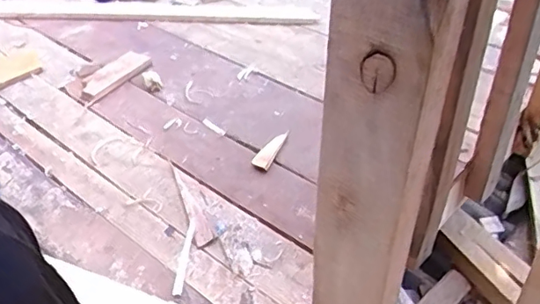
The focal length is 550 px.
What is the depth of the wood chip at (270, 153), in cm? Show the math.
Edge pixels: (288, 131), (258, 168)
True size ≈ 7.9 cm
Size in pixels = √((288 - 258)² + (168 - 131)²) = 48 px
Depth = focal length · true size / size in pixels = 550 · 7.9 / 48 = 90.5 cm
